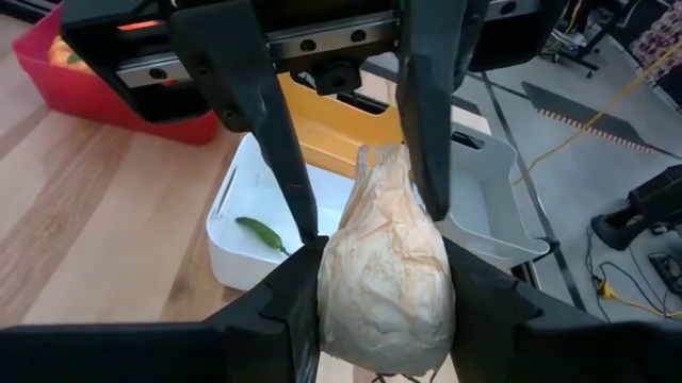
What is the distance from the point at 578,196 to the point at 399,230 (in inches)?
113.03

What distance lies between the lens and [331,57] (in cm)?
14.4

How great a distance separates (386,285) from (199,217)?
312mm

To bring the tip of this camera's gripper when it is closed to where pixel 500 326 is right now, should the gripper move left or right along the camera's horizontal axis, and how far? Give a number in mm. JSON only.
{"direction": "right", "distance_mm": 20}

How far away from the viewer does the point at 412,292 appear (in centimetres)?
8.0

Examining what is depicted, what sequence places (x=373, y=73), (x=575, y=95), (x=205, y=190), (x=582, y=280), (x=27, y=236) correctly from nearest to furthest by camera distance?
(x=27, y=236) < (x=205, y=190) < (x=373, y=73) < (x=582, y=280) < (x=575, y=95)

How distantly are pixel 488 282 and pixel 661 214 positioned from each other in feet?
9.010

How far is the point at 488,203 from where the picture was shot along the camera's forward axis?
1.740ft

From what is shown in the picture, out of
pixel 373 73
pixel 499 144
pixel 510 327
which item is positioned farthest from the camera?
pixel 373 73

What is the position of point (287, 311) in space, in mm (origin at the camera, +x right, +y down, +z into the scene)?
(-11, 21, 63)

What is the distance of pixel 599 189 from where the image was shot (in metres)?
2.618

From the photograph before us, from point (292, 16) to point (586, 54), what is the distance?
18.435ft

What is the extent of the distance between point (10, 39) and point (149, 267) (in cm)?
33.1

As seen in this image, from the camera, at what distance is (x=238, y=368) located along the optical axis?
0.046 m

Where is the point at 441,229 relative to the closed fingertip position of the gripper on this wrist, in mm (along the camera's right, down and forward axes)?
(99, 21, 284)

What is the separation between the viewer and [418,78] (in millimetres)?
111

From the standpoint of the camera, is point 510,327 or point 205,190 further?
point 205,190

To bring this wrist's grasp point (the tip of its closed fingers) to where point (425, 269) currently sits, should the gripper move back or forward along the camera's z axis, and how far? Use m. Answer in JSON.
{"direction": "back", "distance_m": 0.027}

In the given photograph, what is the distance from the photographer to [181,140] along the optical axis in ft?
1.296

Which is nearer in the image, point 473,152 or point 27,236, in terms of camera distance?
point 27,236

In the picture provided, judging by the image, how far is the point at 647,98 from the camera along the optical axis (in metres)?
4.675

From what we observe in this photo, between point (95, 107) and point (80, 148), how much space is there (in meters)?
0.046

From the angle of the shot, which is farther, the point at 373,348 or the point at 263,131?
the point at 263,131

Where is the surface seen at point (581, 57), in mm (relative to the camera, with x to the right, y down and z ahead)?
(2961, -1721, 4299)

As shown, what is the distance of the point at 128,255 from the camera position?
0.303 m

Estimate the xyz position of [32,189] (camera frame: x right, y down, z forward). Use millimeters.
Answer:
(-280, -4, 306)

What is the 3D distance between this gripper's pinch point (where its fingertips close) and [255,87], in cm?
6.9
